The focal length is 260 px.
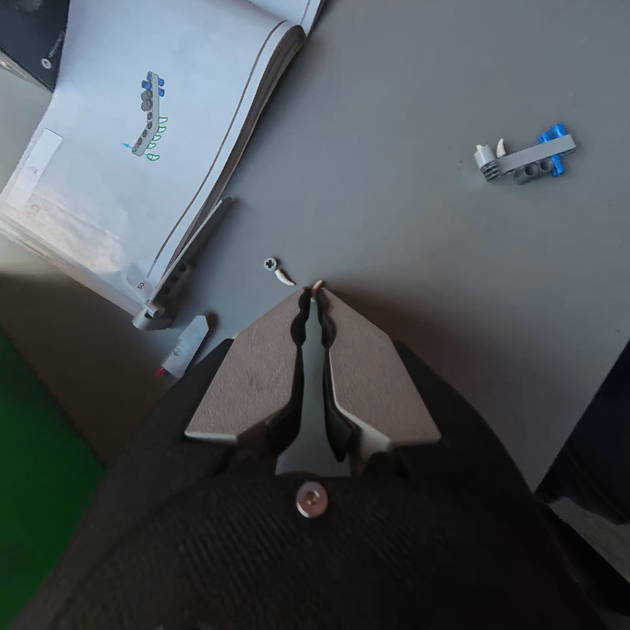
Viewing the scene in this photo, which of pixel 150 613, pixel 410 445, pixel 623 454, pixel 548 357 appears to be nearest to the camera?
pixel 150 613

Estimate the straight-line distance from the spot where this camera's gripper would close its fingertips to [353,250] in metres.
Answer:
0.033

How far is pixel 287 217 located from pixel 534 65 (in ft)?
0.537

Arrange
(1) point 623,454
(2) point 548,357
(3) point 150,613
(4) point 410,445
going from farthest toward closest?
(1) point 623,454 → (2) point 548,357 → (4) point 410,445 → (3) point 150,613

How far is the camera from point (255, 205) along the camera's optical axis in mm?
160

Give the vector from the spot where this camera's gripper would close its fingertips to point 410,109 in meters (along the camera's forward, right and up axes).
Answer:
(0.002, 0.056, 0.105)

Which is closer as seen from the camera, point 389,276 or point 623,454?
point 389,276

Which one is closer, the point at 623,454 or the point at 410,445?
the point at 410,445

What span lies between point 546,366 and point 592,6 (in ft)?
0.668

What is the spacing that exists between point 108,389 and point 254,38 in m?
0.216

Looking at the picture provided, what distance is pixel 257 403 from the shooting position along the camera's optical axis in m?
0.072

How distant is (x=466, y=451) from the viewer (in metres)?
0.062

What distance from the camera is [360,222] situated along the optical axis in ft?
0.509

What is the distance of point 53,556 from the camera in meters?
0.111

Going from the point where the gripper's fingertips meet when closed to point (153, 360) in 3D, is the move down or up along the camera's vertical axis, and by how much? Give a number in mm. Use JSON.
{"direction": "down", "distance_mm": 42}

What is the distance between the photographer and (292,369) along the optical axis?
8.3 centimetres

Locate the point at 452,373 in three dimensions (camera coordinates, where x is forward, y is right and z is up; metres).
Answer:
(0.148, 0.077, -0.033)

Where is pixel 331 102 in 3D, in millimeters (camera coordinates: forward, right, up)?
(158, 10, 127)

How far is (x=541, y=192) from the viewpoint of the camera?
14.8 centimetres

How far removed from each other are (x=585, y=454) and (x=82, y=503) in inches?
16.08

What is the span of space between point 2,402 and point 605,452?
1.480 ft

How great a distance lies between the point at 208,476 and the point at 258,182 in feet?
0.509

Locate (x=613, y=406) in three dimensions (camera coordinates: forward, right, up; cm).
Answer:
(22.4, 25.3, -7.8)

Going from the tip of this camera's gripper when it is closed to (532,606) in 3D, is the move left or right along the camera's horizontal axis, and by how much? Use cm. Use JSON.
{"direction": "right", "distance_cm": 3.2}

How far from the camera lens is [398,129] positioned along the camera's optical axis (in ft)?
0.508

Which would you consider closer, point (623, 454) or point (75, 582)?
point (75, 582)

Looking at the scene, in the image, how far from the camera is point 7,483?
0.116 metres
